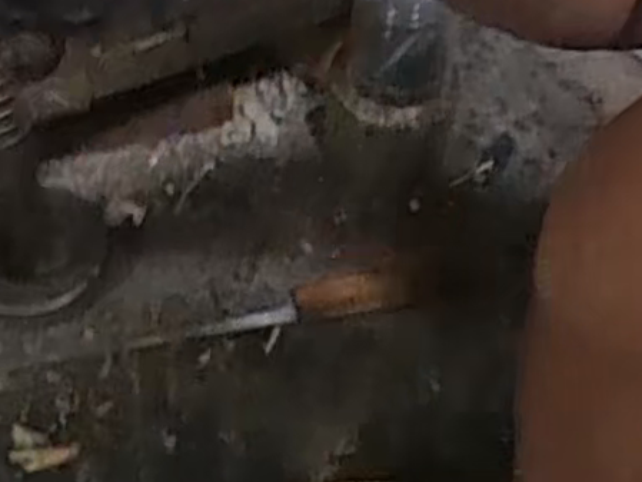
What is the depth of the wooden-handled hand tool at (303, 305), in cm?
74.8
